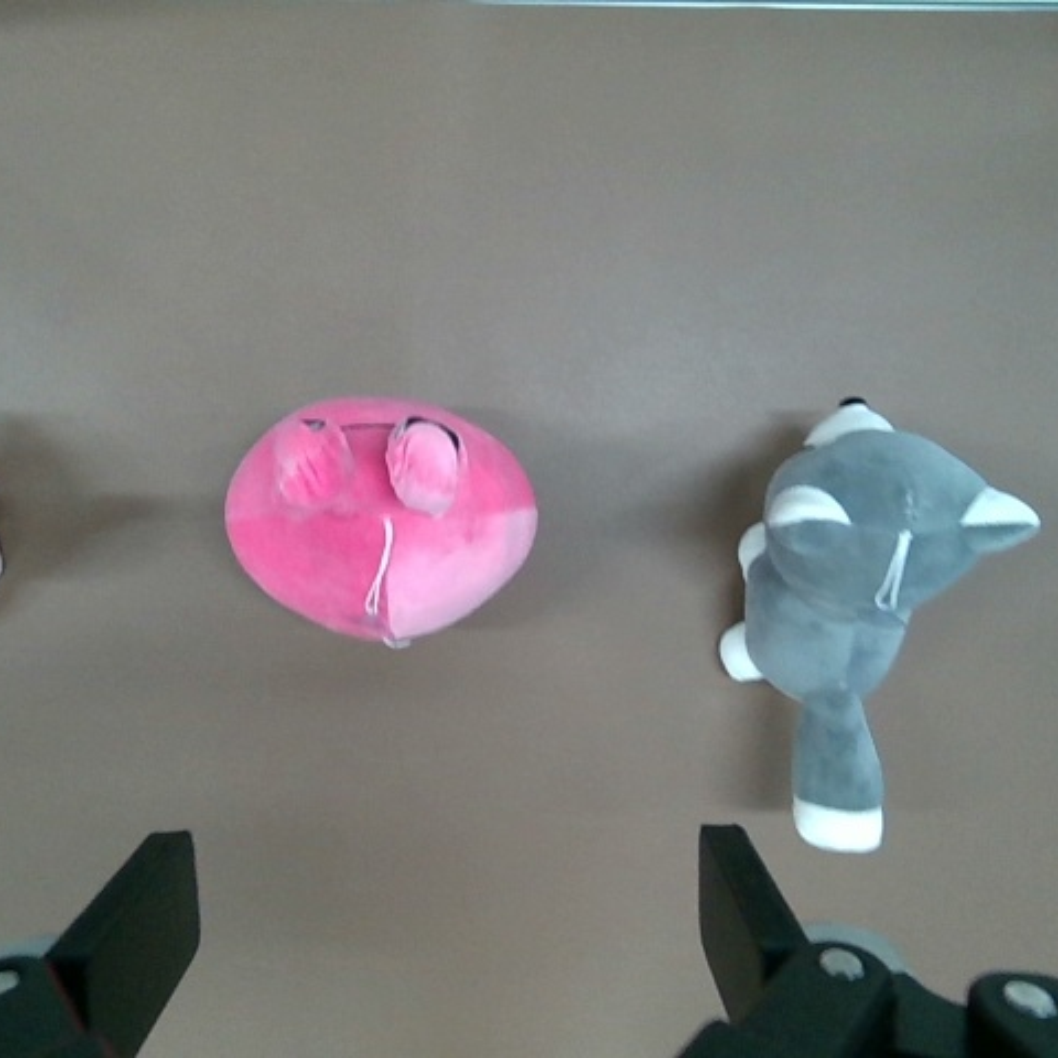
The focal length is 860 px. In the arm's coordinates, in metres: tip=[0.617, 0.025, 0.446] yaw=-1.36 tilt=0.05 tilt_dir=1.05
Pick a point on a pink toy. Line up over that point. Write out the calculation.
Pink toy: at (380, 516)
Going straight down, the gripper lands at: (503, 580)
Gap right in the picture ≈ -0.063 m
Gap up in the picture ≈ 0.044 m
Picture right, in the arm's axes = (cos(yaw), sin(yaw)) = (cos(-1.36), sin(-1.36)) = (0.209, -0.978)
Picture up, in the arm's axes = (-sin(yaw), cos(yaw)) = (0.978, 0.209)
Move = gap right × picture right + gap up × picture up = -0.063 × (0.209, -0.978) + 0.044 × (0.978, 0.209) = (0.030, 0.071) m
New position = tip + move = (0.617, 0.025) + (0.030, 0.071) = (0.647, 0.096) m
Distance to move = √(0.030² + 0.071²) = 0.077 m
Lined up to begin with (within 0.02 m)? 0.077 ≥ 0.02, so no
